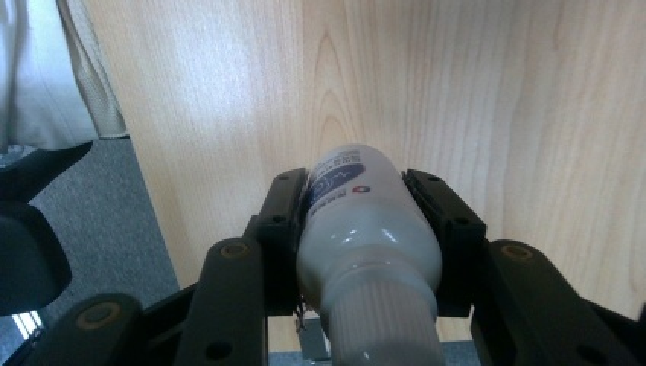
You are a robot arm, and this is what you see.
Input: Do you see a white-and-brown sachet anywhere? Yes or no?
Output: no
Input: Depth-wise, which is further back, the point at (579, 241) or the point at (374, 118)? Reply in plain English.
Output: Between the point at (579, 241) and the point at (374, 118), the more distant from the lens is the point at (579, 241).
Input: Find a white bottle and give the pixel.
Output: (366, 229)
